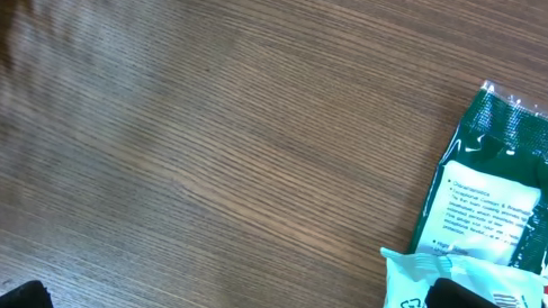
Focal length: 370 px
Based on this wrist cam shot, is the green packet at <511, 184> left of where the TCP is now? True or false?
False
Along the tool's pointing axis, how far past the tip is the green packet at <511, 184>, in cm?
10.7
